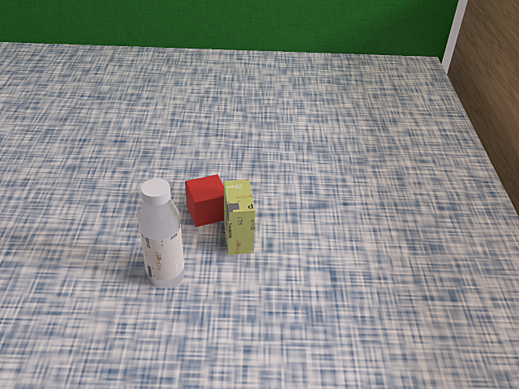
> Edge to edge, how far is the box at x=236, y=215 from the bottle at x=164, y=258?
58 millimeters.
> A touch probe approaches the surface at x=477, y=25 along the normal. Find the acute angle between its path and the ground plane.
0 degrees.
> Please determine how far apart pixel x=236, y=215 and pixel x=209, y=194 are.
76 millimeters.
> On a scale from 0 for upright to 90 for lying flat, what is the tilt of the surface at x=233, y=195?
90 degrees.
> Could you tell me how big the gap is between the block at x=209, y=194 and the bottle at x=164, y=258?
63 millimeters.
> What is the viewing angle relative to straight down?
49 degrees.
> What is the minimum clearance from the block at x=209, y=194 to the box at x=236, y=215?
4 millimeters.
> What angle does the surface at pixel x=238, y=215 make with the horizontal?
89 degrees.
